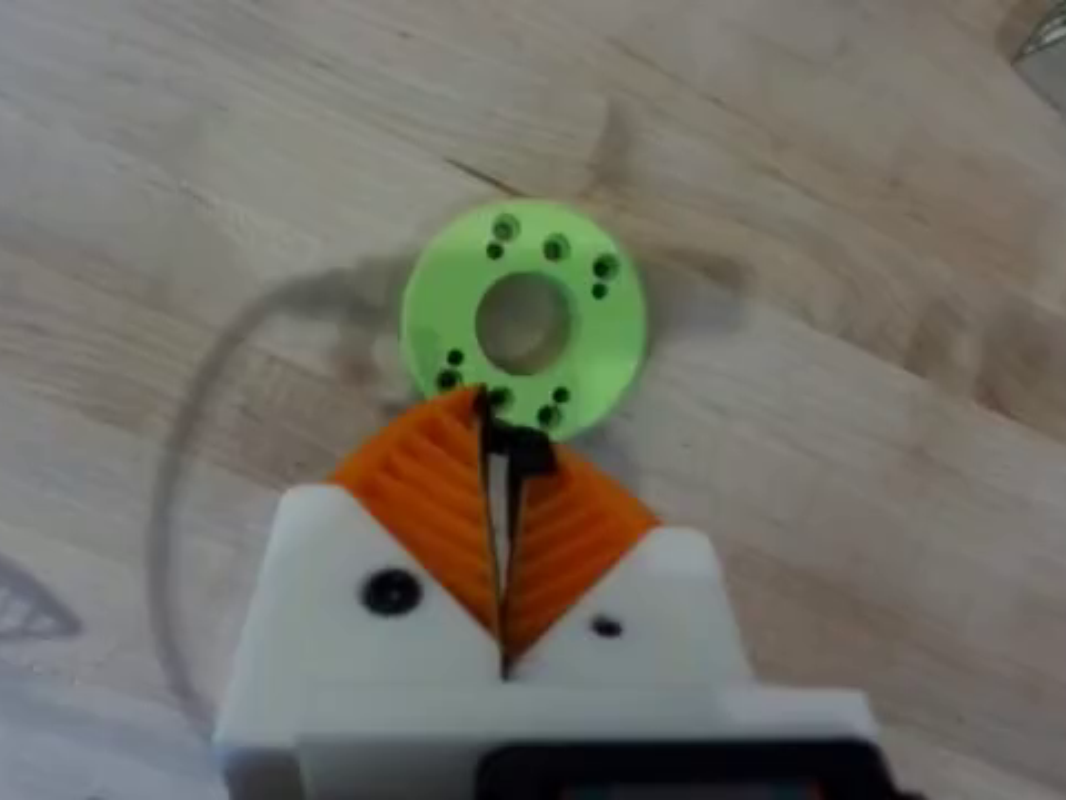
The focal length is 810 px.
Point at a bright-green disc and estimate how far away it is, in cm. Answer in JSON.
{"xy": [529, 241], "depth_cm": 28.2}
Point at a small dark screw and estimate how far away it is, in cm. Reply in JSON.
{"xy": [391, 592], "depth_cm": 14.7}
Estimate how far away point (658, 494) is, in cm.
31.6
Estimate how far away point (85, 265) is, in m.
0.281
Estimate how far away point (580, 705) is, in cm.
11.1
